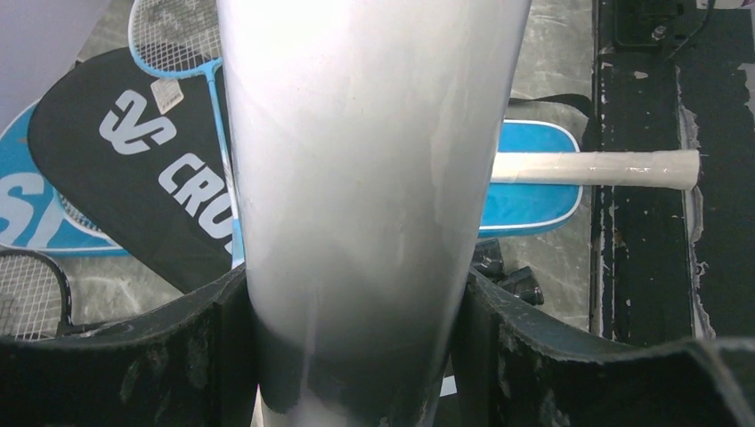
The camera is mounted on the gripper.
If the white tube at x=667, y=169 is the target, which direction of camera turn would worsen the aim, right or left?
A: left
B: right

A: left

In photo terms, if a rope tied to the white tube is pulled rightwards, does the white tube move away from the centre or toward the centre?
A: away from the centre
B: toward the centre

A: away from the centre

